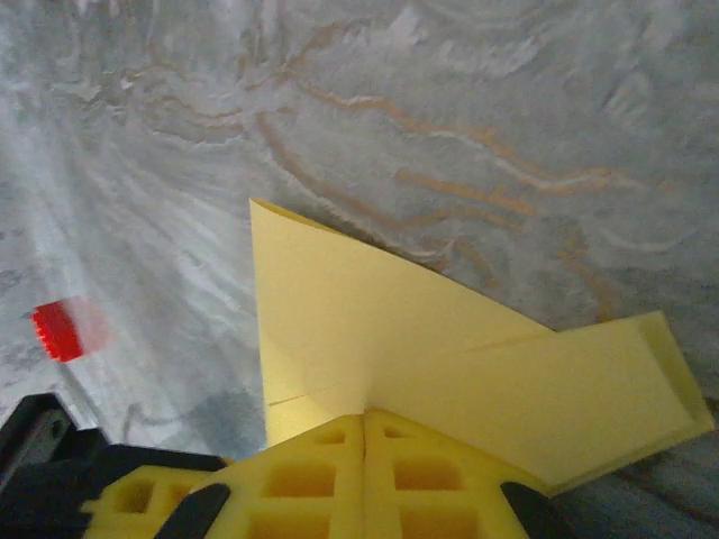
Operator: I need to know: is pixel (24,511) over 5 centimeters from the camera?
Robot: yep
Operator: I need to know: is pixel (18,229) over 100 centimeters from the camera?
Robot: nope
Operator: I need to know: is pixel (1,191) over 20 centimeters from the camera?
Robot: yep
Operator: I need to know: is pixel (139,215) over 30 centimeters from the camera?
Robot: nope
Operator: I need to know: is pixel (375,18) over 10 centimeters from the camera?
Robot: nope
